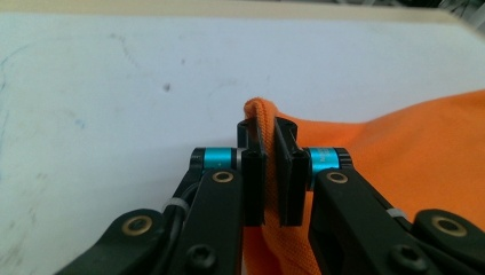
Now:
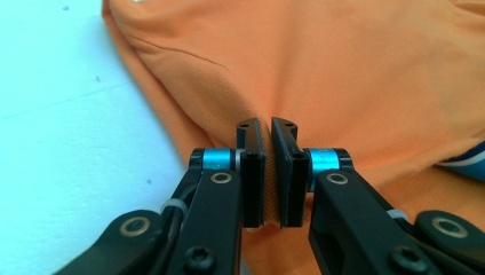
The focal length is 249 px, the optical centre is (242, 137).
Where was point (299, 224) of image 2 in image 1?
on the gripper
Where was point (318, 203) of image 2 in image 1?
on the gripper
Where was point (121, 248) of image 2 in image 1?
on the gripper
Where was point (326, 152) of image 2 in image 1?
moved
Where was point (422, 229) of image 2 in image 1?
on the gripper
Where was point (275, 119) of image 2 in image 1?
moved
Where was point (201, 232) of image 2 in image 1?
on the gripper
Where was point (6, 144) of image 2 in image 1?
out of view
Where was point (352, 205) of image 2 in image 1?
on the gripper
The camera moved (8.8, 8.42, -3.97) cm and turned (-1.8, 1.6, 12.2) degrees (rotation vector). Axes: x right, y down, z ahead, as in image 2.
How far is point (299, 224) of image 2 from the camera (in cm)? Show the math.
Match in image 1: it moves with the camera, so can't triangulate
Depth by eye ~ 8.8 cm
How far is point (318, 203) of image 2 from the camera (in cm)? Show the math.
Match in image 1: it moves with the camera, so can't triangulate
Depth by eye ~ 7.4 cm
